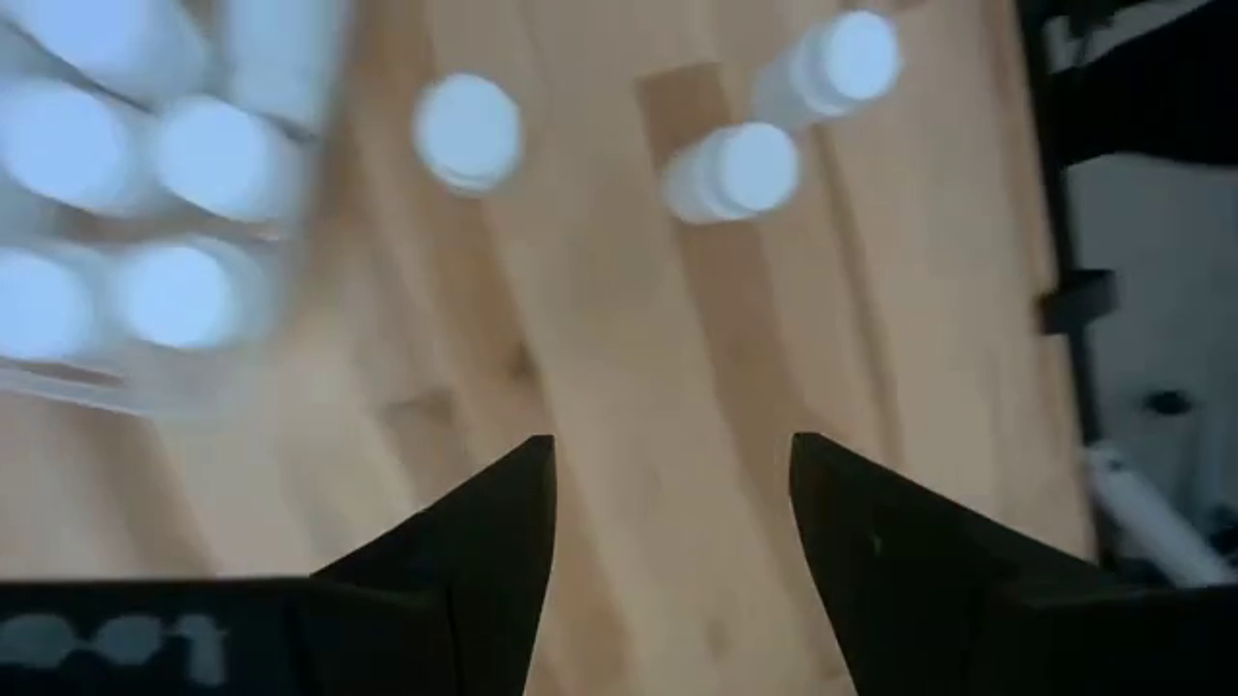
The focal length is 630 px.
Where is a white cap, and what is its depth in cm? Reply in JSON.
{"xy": [467, 118], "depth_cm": 22.9}
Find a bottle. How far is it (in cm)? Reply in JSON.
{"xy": [732, 174], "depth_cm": 25.6}
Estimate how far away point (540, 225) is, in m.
0.309
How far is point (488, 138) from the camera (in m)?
0.231
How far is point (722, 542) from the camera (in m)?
0.358
